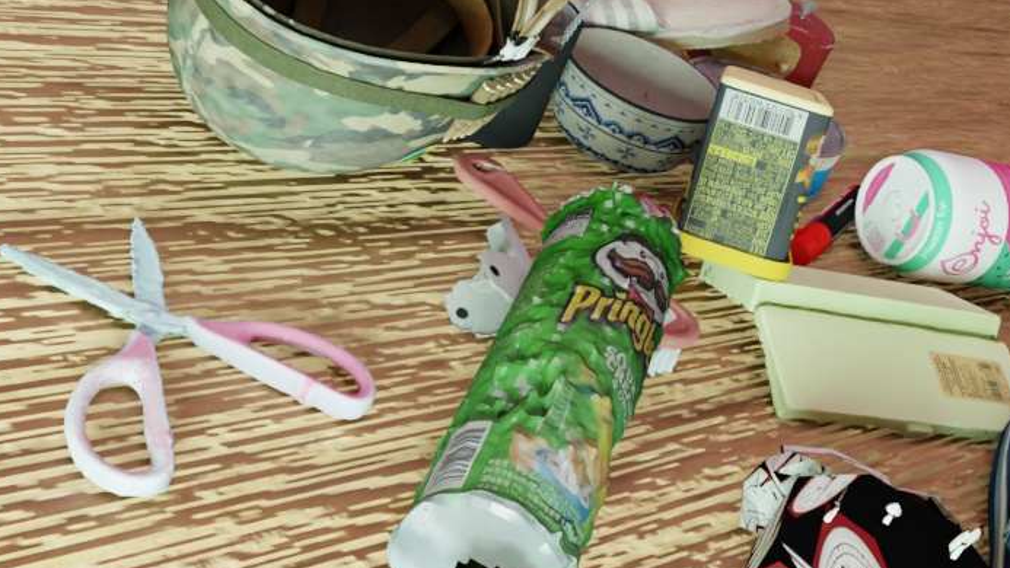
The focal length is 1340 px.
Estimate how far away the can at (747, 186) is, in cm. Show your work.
Opposite edges: (780, 79), (728, 267)
Physical size ≈ 11.6 cm
Size in pixels = √((780 − 728)² + (267 − 79)²) = 195 px
Depth = focal length × physical size / size in pixels = 1340 × 11.6 / 195 = 79.7 cm
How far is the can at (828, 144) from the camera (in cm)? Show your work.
Opposite edges: (699, 55), (818, 196)
Physical size ≈ 13.5 cm
Size in pixels = √((818 − 699)² + (196 − 55)²) = 185 px
Depth = focal length × physical size / size in pixels = 1340 × 13.5 / 185 = 97.8 cm
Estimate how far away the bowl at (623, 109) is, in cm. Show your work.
Opposite edges: (561, 76), (704, 135)
Physical size ≈ 10.4 cm
Size in pixels = √((704 − 561)² + (135 − 76)²) = 155 px
Depth = focal length × physical size / size in pixels = 1340 × 10.4 / 155 = 89.9 cm
